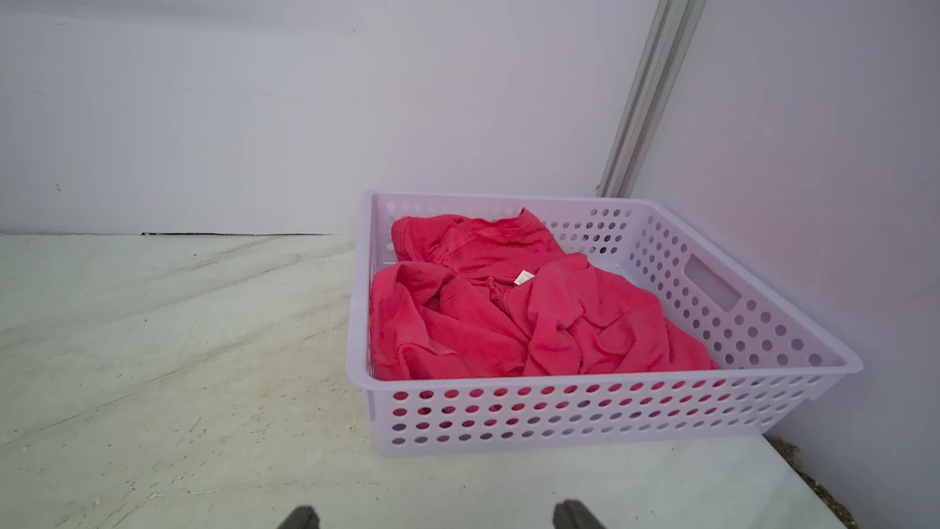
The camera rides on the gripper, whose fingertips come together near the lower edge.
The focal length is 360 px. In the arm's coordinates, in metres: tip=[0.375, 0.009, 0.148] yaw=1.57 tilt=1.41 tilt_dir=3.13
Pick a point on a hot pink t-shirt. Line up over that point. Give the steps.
Hot pink t-shirt: at (511, 303)
Spot straight below the gripper: below the image
Gap right in the image ≈ 0.073 m
Gap up in the image ≈ 0.226 m
Image right, in the arm's axes = (cos(yaw), sin(yaw)) = (cos(1.57), sin(1.57)) = (0.001, 1.000)
Image up, in the arm's axes = (-sin(yaw), cos(yaw)) = (-1.000, 0.001)
Move = gap right · image right + gap up · image up = 0.073 · (0.001, 1.000) + 0.226 · (-1.000, 0.001) = (-0.226, 0.073) m
New position = tip + move = (0.375, 0.009) + (-0.226, 0.073) = (0.149, 0.082) m
Length of the move = √((-0.226)² + 0.073²) = 0.237 m
Lined up before moving (within 0.02 m)? 0.237 ≥ 0.02, so no
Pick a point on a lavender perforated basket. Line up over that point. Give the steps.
Lavender perforated basket: at (594, 416)
Spot straight below the gripper: below the image
Gap right in the image ≈ 0.111 m
Gap up in the image ≈ 0.113 m
Image right, in the arm's axes = (cos(yaw), sin(yaw)) = (cos(1.57), sin(1.57)) = (0.001, 1.000)
Image up, in the arm's axes = (-sin(yaw), cos(yaw)) = (-1.000, 0.001)
Move = gap right · image right + gap up · image up = 0.111 · (0.001, 1.000) + 0.113 · (-1.000, 0.001) = (-0.113, 0.111) m
New position = tip + move = (0.375, 0.009) + (-0.113, 0.111) = (0.262, 0.120) m
Length of the move = √((-0.113)² + 0.111²) = 0.158 m
Lined up before moving (within 0.02 m)? 0.158 ≥ 0.02, so no
